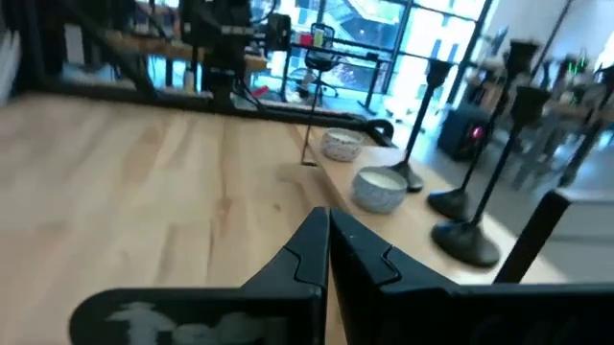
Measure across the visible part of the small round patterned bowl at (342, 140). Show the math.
Actual size ≈ 6.1 cm
Edge pixels: (321, 140), (360, 149)
Size in pixels = √((360 − 321)² + (149 − 140)²) = 40 px
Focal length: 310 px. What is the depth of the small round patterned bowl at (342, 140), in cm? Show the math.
Distance from the camera = focal length × actual size / size in pixels = 310 × 6.1 / 40 = 47.3 cm
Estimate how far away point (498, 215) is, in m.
2.416
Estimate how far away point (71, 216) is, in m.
0.326
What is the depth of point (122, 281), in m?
0.266
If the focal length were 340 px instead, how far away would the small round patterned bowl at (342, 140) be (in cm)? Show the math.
Distance from the camera = focal length × actual size / size in pixels = 340 × 6.1 / 40 = 51.9 cm
